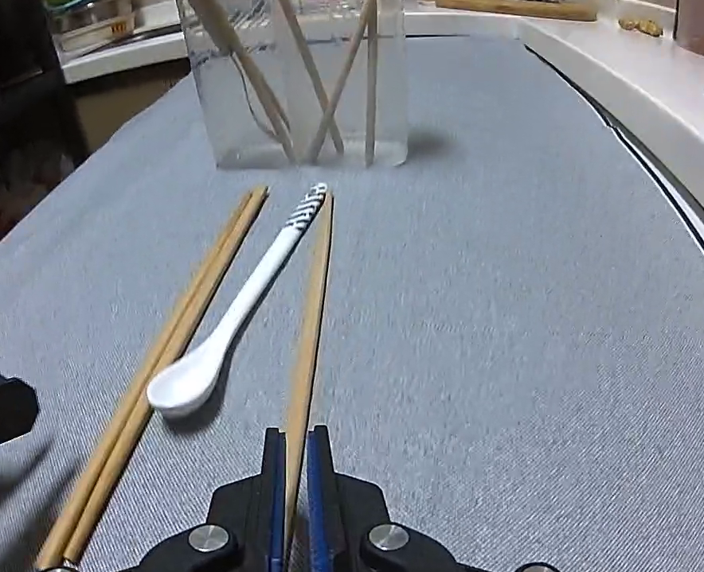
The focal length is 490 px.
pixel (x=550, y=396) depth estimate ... 17 cm
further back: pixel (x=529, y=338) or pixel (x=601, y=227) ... pixel (x=601, y=227)
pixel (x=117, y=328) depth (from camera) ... 21 cm
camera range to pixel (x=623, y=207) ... 27 cm
